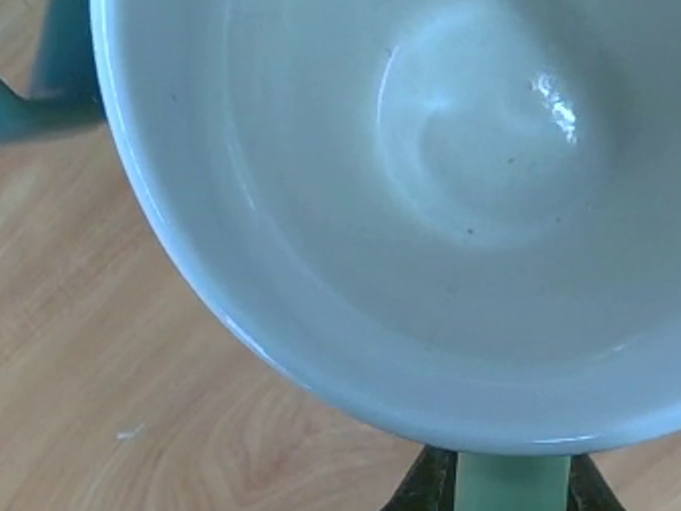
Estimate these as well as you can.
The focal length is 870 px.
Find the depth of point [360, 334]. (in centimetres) Its depth is about 9.6 cm.
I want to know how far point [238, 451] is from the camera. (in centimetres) I'd say 20.3 cm.
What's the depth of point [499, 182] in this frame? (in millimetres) Maybe 123 mm.
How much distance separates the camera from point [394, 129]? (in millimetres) Roughly 124 mm from the viewpoint.
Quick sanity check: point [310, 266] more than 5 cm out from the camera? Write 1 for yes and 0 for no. 1
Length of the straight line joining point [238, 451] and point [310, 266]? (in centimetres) The distance is about 11.1 cm.
